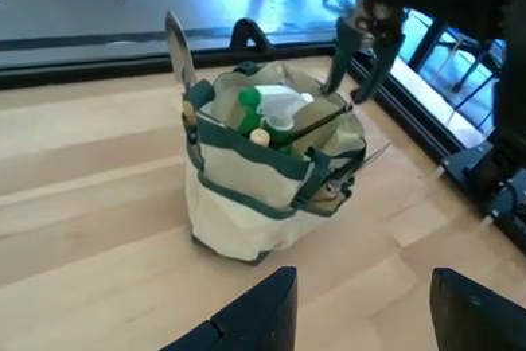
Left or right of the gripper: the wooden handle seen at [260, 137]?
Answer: left
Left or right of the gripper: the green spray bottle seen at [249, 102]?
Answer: left
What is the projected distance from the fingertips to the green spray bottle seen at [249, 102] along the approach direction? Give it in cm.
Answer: about 29.3 cm
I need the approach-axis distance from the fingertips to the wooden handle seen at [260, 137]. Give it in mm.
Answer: about 260 mm
